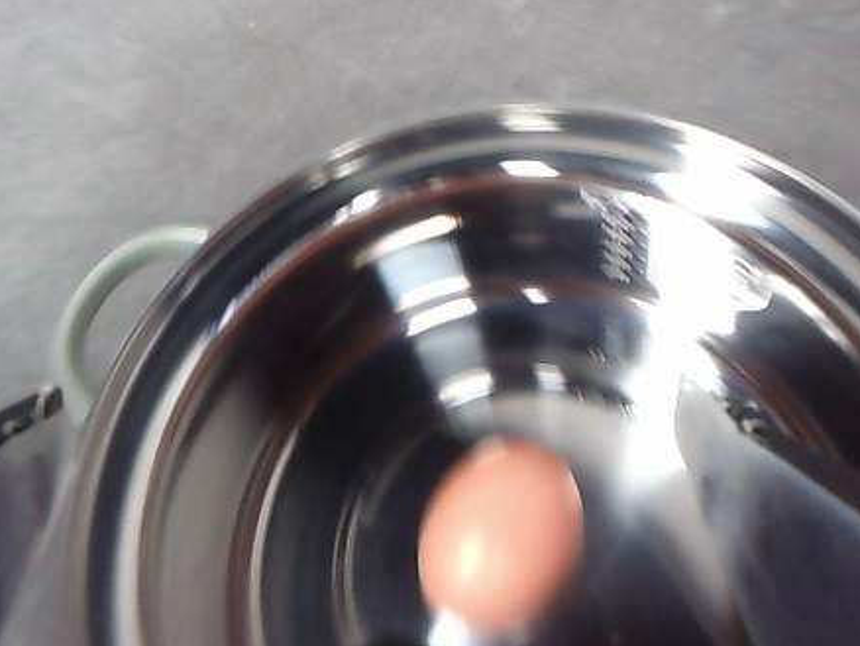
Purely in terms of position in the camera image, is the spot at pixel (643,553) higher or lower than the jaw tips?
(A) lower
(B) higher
(A) lower
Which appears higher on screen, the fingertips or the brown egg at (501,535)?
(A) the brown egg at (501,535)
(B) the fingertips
(B) the fingertips
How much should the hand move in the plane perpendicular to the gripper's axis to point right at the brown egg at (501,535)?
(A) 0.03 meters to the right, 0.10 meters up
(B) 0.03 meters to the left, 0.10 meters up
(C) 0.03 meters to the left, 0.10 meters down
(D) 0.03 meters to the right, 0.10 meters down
(D) 0.03 meters to the right, 0.10 meters down
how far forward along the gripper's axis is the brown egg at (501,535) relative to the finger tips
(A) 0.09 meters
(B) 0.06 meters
(A) 0.09 meters
